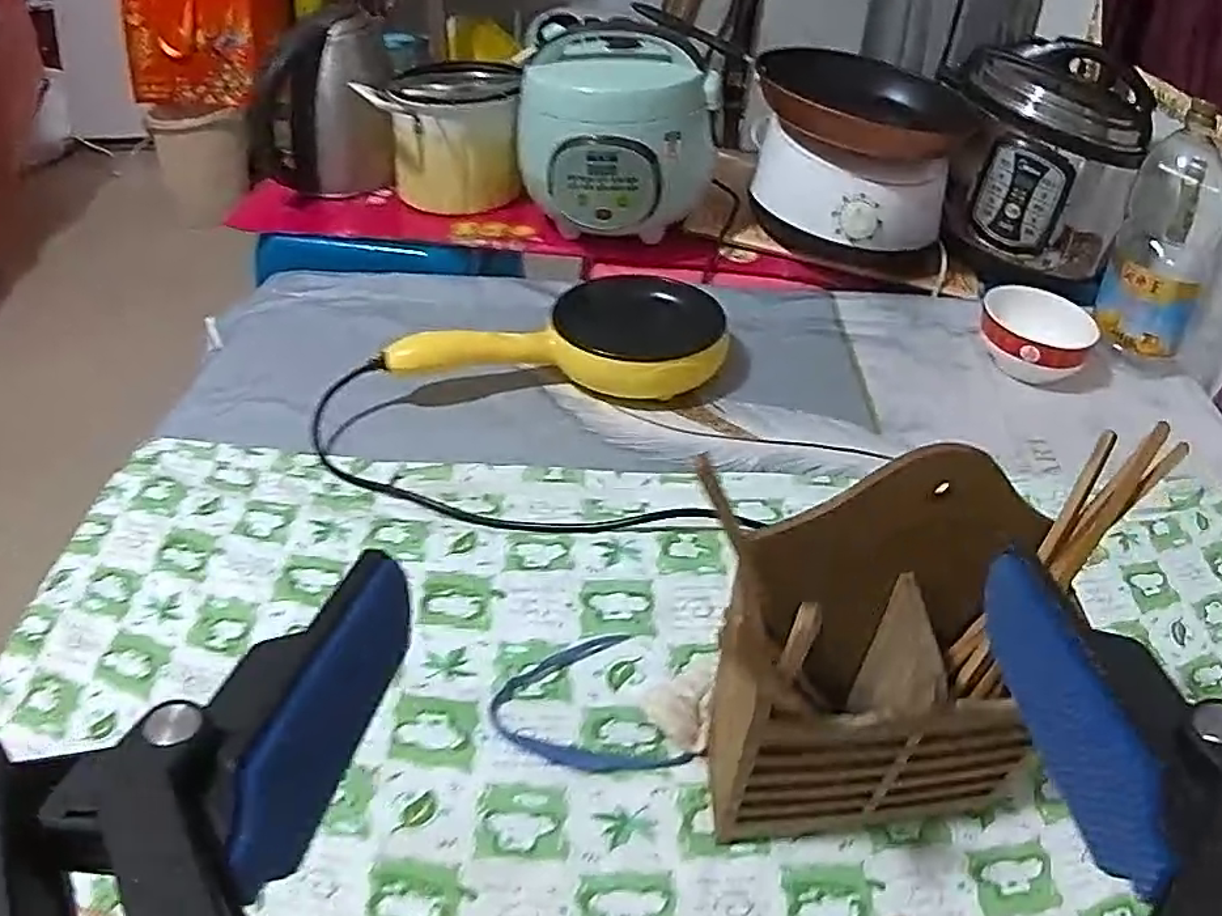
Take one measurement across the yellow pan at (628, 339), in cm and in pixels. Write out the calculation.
True span ≈ 26.0 cm
Opposite edges: (402, 337), (729, 337)
Span in pixels = 729 − 402 = 327 px
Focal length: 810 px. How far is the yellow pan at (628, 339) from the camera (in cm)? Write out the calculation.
Distance = focal length × true span ÷ span in pixels = 810 × 26.0 ÷ 327 = 64.4 cm
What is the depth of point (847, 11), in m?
2.09
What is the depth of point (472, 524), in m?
0.49
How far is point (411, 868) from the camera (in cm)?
28.3
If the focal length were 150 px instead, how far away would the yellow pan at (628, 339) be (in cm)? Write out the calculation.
Distance = focal length × true span ÷ span in pixels = 150 × 26.0 ÷ 327 = 11.9 cm
